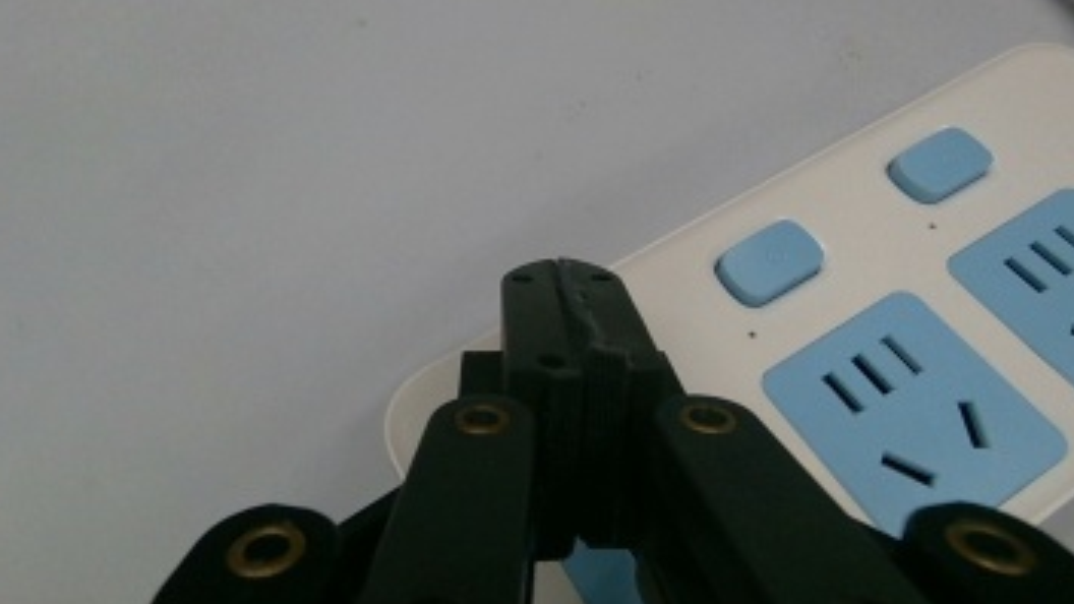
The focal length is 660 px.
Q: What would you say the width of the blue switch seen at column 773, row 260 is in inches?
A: 0.5 inches
